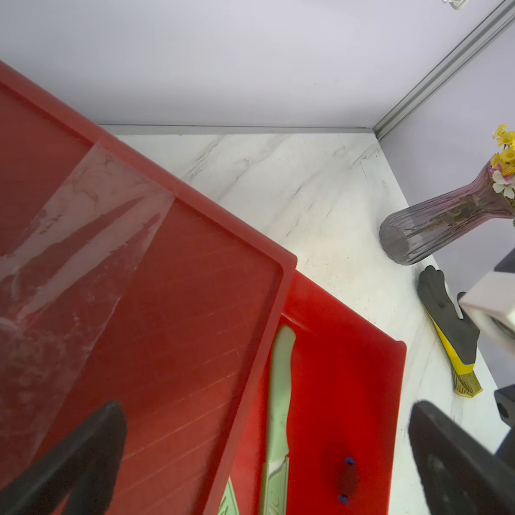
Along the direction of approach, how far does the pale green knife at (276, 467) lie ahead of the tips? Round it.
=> I'd say 6 cm.
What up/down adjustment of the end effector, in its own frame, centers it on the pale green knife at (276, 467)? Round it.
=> It's 14 cm down.
